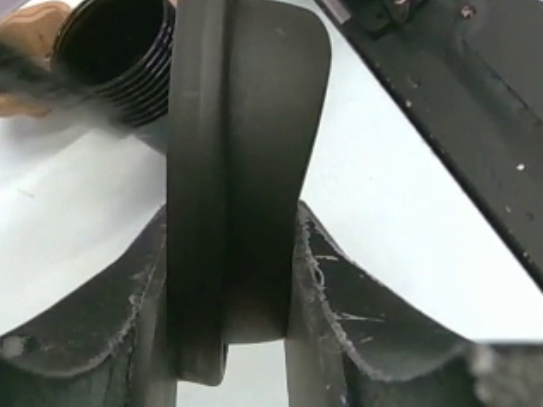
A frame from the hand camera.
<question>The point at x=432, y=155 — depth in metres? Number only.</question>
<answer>0.452</answer>
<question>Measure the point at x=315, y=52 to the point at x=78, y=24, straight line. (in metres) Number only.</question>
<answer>0.363</answer>
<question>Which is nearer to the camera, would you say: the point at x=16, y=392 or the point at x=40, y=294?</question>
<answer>point at x=16, y=392</answer>
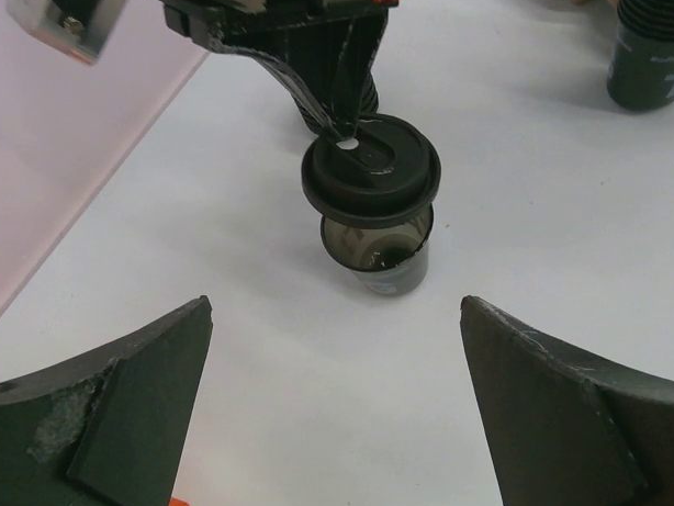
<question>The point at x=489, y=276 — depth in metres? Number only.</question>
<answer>0.382</answer>
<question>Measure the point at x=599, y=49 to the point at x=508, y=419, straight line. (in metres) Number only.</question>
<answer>0.495</answer>
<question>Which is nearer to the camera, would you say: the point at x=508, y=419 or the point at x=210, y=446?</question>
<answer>point at x=508, y=419</answer>
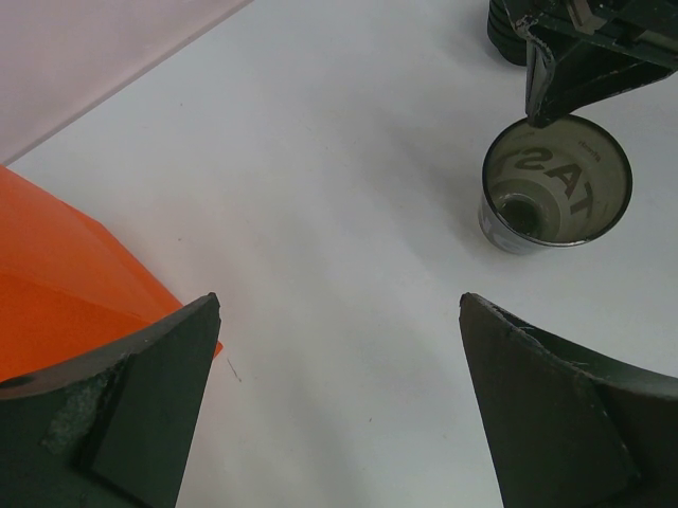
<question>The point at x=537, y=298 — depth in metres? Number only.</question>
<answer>0.321</answer>
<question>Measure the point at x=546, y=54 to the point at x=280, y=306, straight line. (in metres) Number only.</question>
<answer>0.264</answer>
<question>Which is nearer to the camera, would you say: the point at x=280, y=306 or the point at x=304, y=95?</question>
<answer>point at x=280, y=306</answer>
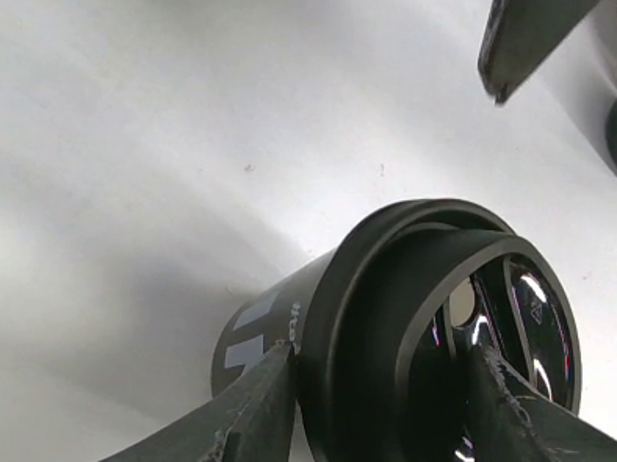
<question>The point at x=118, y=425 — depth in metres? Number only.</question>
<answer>0.208</answer>
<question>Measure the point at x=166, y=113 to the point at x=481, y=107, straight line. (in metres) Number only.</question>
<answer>0.168</answer>
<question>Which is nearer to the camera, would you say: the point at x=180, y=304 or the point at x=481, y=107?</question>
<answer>point at x=180, y=304</answer>
